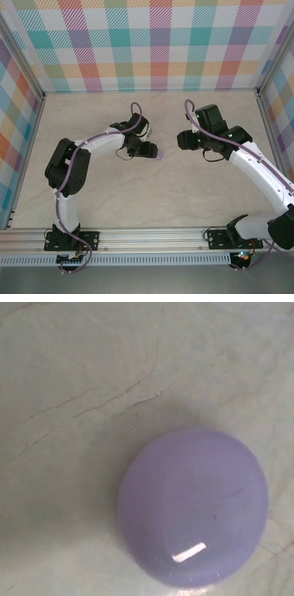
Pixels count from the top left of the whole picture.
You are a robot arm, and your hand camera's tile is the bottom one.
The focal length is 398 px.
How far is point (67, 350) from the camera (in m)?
0.11
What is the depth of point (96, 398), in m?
0.12
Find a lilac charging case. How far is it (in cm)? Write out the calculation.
Pixel: (192, 508)
Edges: (137, 562), (249, 450)
Size in the image = √((249 - 137)² + (562 - 450)²) = 158 px
Actual size ≈ 5.4 cm
Distance from the camera = focal length × actual size / size in the image = 398 × 5.4 / 158 = 13.6 cm
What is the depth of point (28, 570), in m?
0.12
